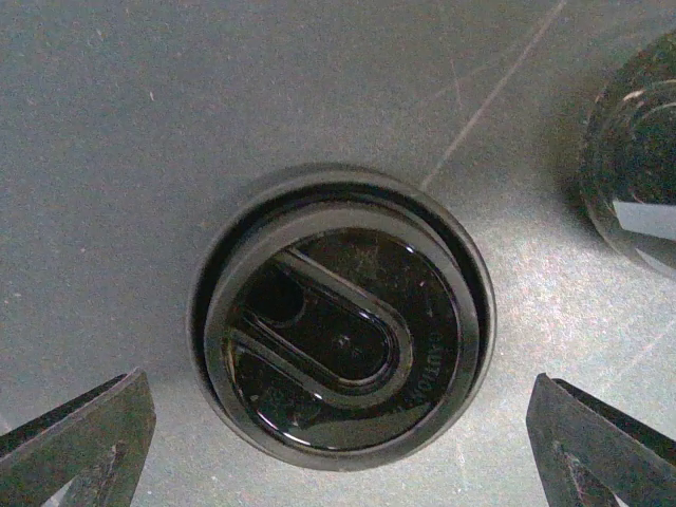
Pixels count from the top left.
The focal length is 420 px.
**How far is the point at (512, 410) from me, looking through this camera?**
It's 13.2 cm away.

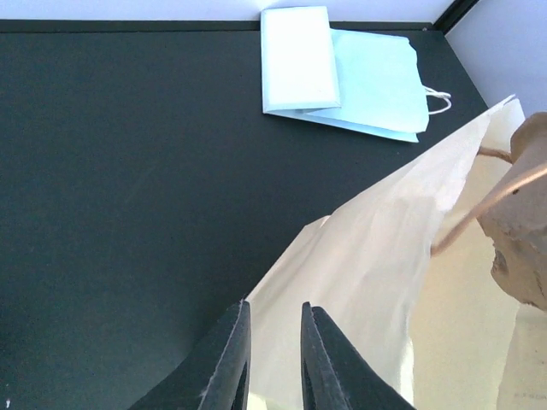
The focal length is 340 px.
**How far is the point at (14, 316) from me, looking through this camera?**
It's 29.7 cm away.

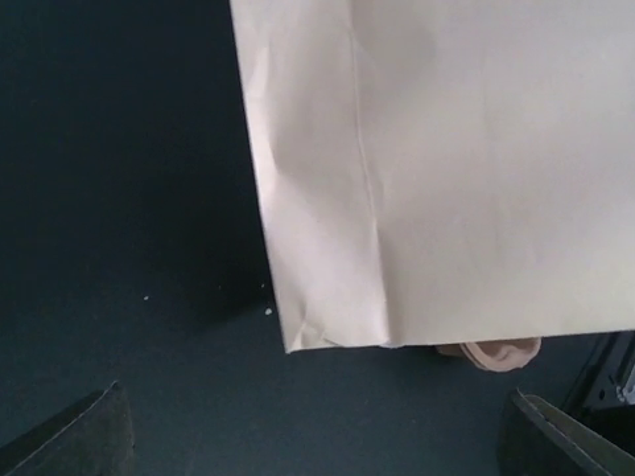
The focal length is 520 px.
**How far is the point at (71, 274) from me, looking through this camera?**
It's 26.6 cm away.

